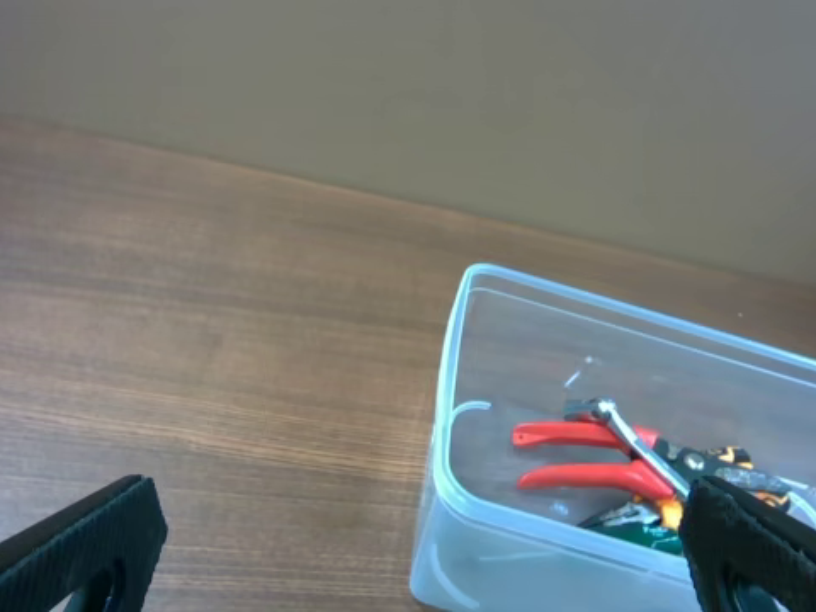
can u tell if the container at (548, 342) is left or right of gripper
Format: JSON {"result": "right"}
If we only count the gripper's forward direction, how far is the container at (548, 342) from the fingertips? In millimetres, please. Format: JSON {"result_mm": 257}
